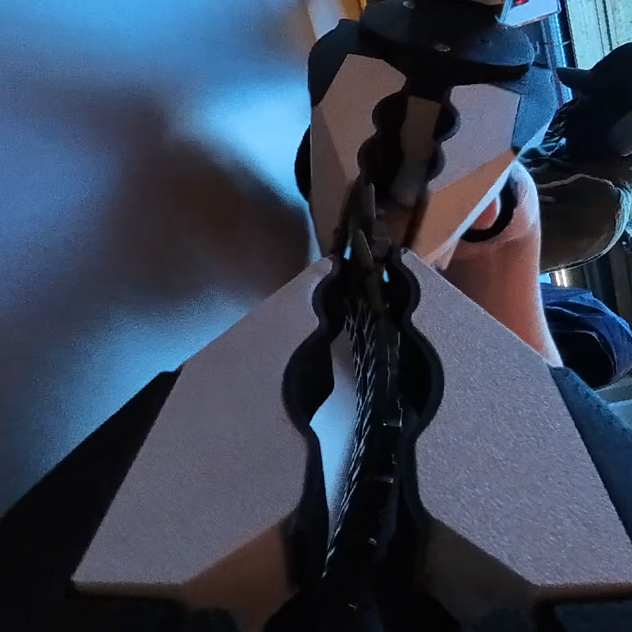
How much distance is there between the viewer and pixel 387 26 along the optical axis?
225 mm

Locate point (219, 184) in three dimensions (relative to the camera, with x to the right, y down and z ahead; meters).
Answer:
(-0.031, -0.045, 0.201)

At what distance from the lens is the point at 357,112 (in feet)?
0.617

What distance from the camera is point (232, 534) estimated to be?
0.071m

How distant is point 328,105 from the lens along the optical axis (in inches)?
7.48

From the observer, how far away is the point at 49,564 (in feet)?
0.231

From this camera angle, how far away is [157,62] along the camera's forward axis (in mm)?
182

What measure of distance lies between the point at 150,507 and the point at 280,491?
0.053ft

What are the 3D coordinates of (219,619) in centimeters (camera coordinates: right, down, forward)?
(-1.0, 3.2, 6.2)

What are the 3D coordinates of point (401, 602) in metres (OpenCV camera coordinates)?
(0.015, 0.047, 0.096)

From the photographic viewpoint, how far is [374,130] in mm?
182

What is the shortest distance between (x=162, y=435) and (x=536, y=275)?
0.295 meters

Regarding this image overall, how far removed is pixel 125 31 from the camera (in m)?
0.169

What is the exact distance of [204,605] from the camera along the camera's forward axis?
2.59 inches
